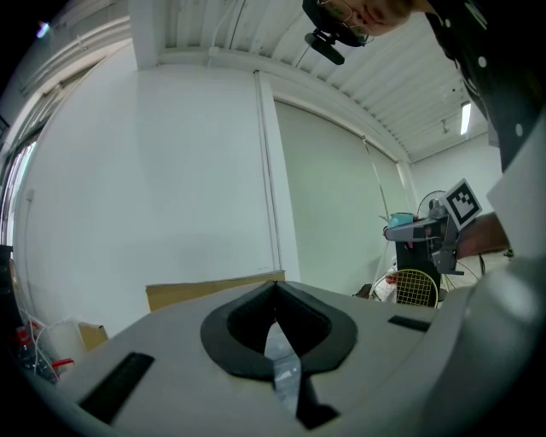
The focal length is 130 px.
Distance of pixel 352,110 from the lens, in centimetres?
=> 144.7 cm
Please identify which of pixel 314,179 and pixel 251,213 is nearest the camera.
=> pixel 251,213
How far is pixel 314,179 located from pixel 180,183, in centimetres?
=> 98.4 cm
